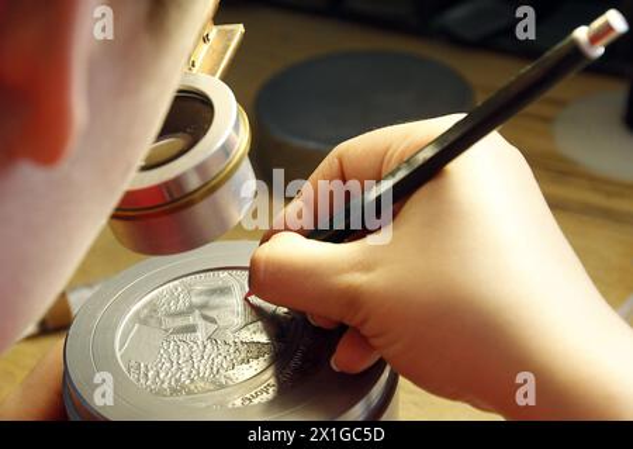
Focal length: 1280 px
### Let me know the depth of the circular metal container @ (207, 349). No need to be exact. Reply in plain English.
Measured from the camera, the circular metal container @ (207, 349) is 0.51 meters away.

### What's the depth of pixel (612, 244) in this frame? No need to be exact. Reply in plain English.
Pixel (612, 244) sits 0.69 meters from the camera.

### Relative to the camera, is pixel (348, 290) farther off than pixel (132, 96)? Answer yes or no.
yes

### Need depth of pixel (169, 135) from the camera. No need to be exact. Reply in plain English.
In camera coordinates, pixel (169, 135) has a depth of 0.48 meters.

